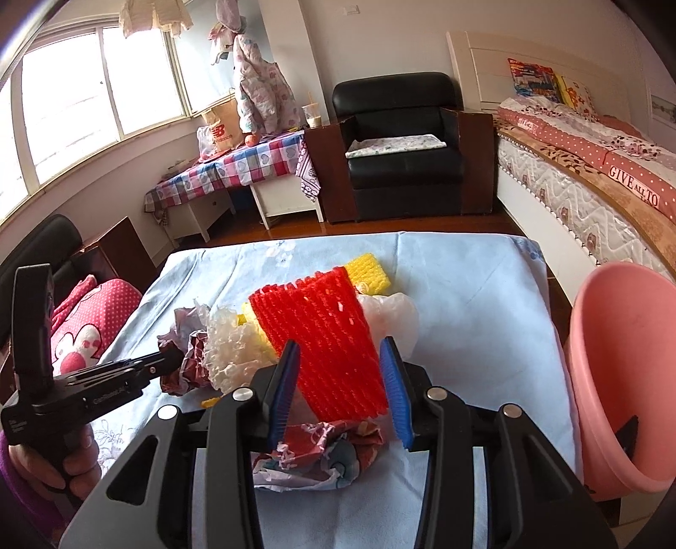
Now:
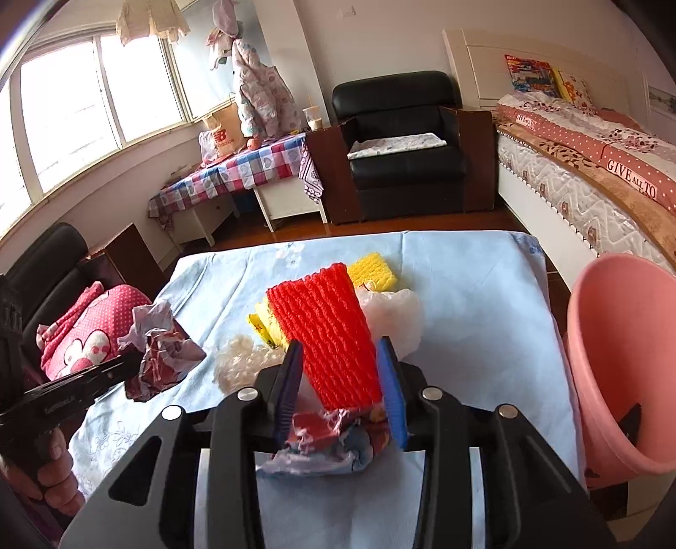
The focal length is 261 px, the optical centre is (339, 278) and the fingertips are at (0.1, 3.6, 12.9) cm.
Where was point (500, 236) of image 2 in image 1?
[500, 240]
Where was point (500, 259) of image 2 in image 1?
[500, 264]
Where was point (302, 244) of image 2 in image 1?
[293, 243]
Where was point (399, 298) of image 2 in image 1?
[392, 303]
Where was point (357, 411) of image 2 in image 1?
[344, 425]
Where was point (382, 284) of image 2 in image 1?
[374, 287]
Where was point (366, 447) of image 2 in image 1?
[352, 462]
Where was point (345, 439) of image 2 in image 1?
[330, 453]
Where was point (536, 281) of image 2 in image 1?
[537, 288]
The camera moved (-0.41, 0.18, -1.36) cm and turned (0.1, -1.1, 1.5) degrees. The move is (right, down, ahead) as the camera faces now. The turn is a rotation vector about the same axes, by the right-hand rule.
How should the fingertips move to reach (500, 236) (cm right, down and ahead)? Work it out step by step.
Match in image 1: (500, 240)
Lens distortion: too large to triangulate
Depth by eye: about 24.7 cm
Right of the camera: about 17.8 cm
Down from the camera: about -4.7 cm
Offset = (right, down, depth) - fingertips = (17.8, -4.7, 24.7) - (0.1, 3.6, 12.9) = (17.7, -8.3, 11.8) cm
Between the fingers? no
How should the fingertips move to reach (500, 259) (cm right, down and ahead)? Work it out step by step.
Match in image 1: (500, 264)
Lens distortion: too large to triangulate
Depth by eye: about 22.8 cm
Right of the camera: about 16.4 cm
Down from the camera: about -1.9 cm
Offset = (right, down, depth) - fingertips = (16.4, -1.9, 22.8) - (0.1, 3.6, 12.9) = (16.3, -5.5, 9.9) cm
Between the fingers? no
